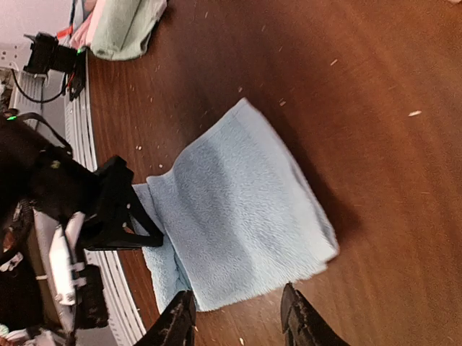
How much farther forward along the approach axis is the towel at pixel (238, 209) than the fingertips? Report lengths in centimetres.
12.0 centimetres.
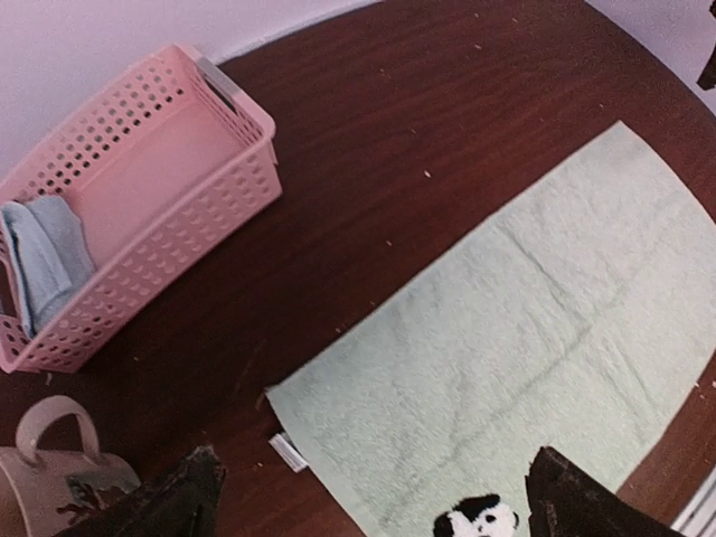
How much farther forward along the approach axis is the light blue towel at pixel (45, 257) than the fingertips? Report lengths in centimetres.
17.0 centimetres.
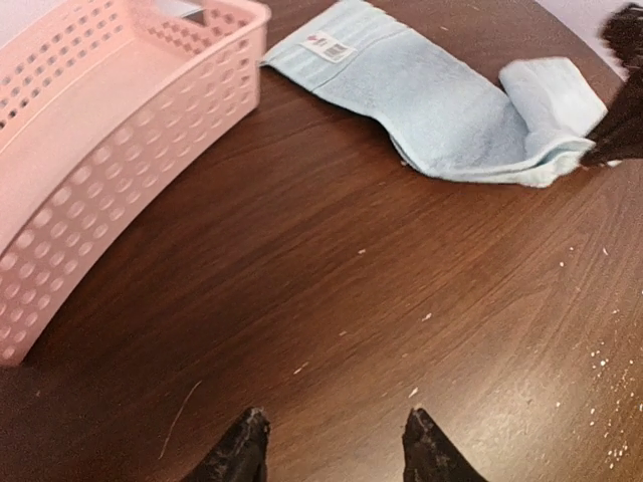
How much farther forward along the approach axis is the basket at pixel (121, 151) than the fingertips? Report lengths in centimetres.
9.5 centimetres.
